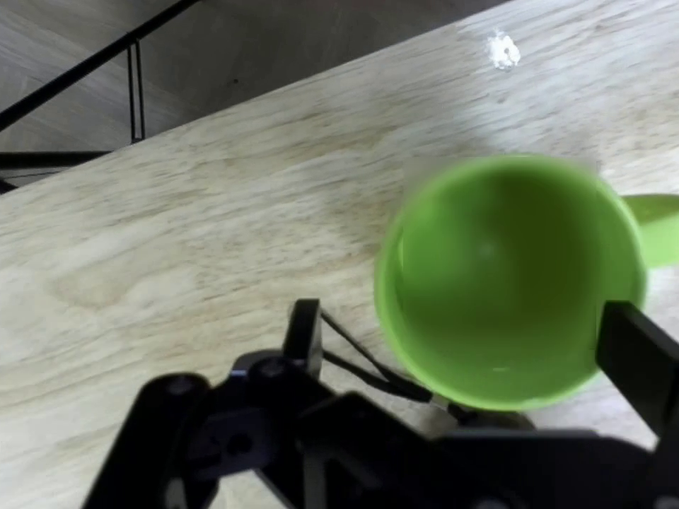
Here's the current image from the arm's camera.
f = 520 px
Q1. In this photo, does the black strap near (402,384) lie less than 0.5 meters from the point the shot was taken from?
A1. yes

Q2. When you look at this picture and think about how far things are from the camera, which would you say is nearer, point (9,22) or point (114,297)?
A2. point (114,297)

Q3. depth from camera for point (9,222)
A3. 0.283 meters

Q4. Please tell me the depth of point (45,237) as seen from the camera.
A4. 0.283 meters

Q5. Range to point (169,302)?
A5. 0.282 meters

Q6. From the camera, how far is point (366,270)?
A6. 0.265 meters

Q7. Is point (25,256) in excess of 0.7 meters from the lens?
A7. no

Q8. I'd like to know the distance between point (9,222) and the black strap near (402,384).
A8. 0.224 meters

